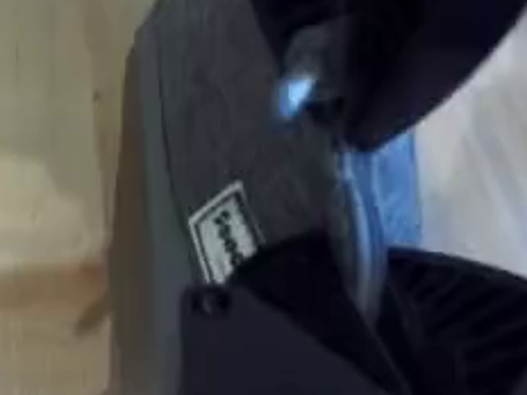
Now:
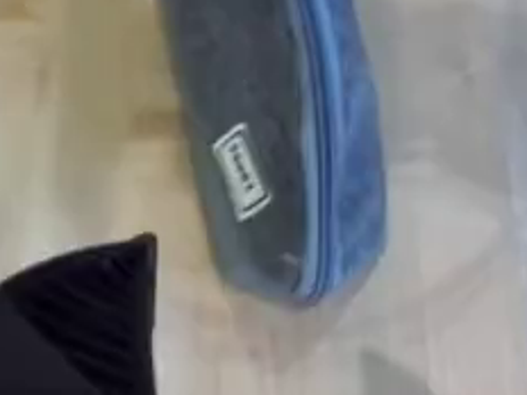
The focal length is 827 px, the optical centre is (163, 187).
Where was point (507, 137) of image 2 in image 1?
hidden
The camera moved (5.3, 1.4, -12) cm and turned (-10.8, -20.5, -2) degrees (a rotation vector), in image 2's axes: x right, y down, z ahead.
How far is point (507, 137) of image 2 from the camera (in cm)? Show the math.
In image 1: hidden, so can't triangulate
Estimated depth ~ 39.0 cm
